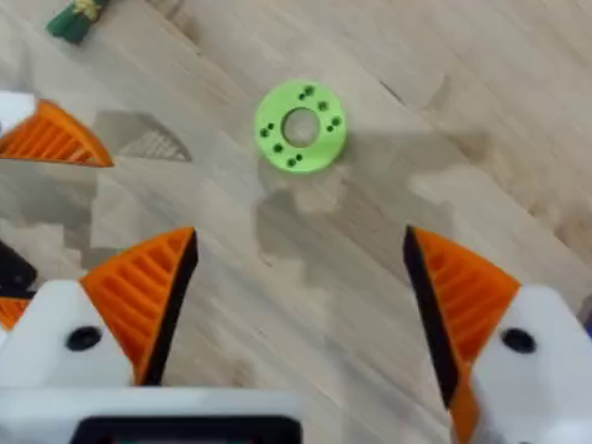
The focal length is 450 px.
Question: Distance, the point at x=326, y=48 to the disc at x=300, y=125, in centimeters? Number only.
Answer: 8

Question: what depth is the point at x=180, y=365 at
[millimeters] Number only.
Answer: 494

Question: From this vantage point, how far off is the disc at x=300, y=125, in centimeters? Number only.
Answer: 44

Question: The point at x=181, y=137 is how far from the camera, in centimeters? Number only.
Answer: 45

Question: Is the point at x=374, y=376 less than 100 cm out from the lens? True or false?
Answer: True.

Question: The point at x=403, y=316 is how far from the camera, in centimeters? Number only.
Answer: 47

